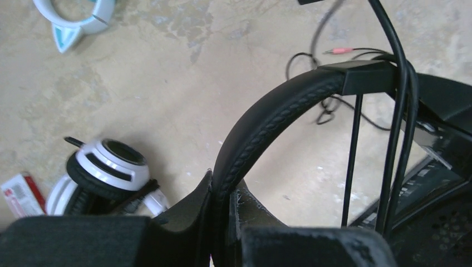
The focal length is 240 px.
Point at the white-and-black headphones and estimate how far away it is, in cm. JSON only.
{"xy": [107, 169], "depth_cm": 29.1}
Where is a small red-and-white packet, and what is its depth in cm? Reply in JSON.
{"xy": [21, 194], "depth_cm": 36.6}
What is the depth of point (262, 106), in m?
0.098
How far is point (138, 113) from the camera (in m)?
0.393
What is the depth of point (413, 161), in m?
0.388
